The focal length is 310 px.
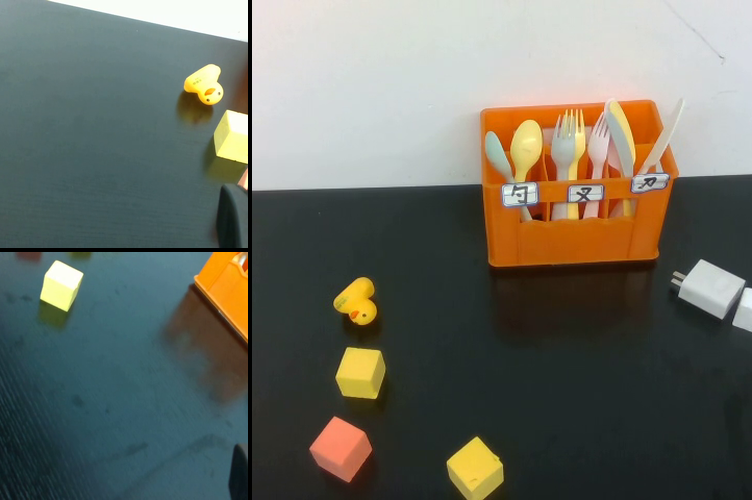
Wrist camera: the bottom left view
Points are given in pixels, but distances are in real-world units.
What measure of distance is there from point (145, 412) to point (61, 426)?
95mm

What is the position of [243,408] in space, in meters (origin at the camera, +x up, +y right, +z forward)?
(-0.042, 0.156, 0.408)

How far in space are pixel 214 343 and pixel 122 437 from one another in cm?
22.7

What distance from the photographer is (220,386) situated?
414 mm

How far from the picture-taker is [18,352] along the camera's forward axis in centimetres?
32.4

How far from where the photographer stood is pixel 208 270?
1.657ft

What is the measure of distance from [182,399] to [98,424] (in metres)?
0.117

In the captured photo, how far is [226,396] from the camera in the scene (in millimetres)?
408

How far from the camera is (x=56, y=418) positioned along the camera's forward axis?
0.299m

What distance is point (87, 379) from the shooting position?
1.110 feet

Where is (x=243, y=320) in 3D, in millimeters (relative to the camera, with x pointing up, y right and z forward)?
(85, 186, 488)

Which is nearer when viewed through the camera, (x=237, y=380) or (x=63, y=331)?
(x=63, y=331)

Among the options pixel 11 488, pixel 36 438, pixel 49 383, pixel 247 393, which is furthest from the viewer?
pixel 247 393

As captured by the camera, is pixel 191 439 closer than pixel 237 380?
Yes

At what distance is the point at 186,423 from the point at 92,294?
205 millimetres

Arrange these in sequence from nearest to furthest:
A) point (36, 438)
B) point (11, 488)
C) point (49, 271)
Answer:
point (11, 488)
point (36, 438)
point (49, 271)

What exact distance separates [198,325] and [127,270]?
0.442ft

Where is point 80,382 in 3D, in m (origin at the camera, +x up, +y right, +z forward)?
(-0.007, -0.046, 0.333)

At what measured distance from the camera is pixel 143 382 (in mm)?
366

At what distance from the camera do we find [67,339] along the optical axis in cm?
35.7

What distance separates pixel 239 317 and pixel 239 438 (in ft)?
0.681

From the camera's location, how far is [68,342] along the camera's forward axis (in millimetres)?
356

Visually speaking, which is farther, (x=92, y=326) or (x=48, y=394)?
(x=92, y=326)
